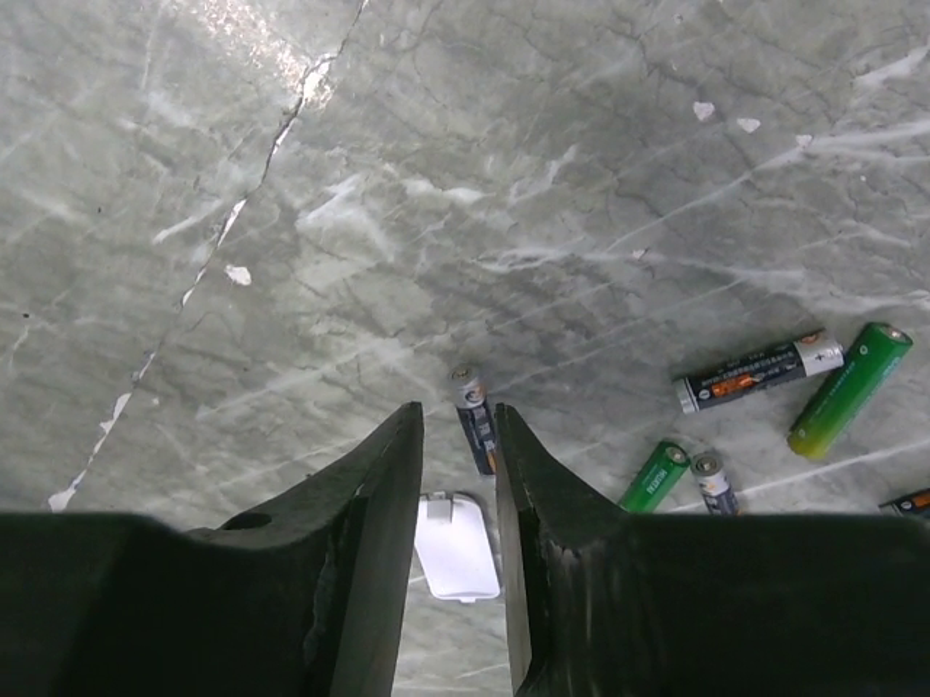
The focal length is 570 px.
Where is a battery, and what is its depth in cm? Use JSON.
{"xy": [879, 347], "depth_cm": 14.6}
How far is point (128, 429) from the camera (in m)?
0.192
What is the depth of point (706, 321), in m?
0.153
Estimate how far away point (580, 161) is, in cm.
13.1
